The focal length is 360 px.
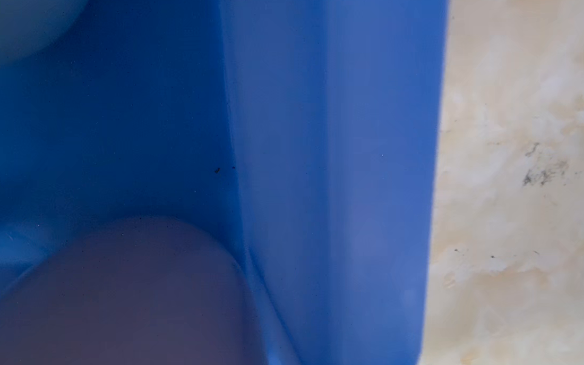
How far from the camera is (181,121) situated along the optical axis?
140 mm

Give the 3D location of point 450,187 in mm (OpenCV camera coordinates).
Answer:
(78, 3, 189)

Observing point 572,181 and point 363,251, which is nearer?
point 363,251

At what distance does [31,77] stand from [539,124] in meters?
0.227

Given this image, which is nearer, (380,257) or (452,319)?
(380,257)

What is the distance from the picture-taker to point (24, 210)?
0.129 meters

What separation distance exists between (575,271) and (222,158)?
222mm

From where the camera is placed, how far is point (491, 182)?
0.196 m

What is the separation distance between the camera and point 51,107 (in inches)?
4.95

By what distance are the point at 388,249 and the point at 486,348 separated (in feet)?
0.668

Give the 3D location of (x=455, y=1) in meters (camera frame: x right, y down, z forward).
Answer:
(0.068, -0.070, 0.168)

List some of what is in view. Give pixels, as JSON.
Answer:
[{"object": "blue bin", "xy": [327, 137]}, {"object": "lavender mug", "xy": [101, 329]}]

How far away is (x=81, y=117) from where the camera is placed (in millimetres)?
129

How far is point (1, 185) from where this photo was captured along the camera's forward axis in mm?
125

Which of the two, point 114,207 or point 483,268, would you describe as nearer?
point 114,207

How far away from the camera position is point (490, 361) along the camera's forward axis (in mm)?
227

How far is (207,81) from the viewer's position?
0.140 meters

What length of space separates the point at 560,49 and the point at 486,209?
0.076 meters
